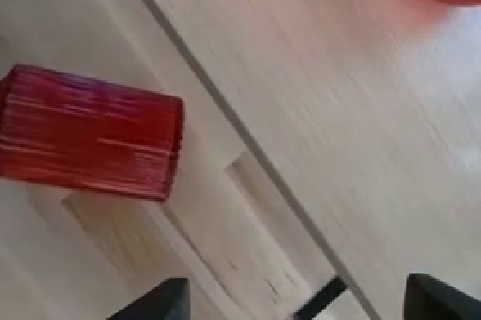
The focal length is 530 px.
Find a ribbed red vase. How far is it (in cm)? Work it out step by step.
Position in the image: (77, 133)
Opposite edges: (36, 181), (58, 73)
Size in pixels = √((58 − 36)² + (181 − 73)²) = 110 px
True size ≈ 5.2 cm
Depth = focal length × true size ÷ size in pixels = 530 × 5.2 ÷ 110 = 25.1 cm
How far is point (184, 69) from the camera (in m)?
0.331
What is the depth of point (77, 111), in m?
0.247
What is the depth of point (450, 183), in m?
0.218
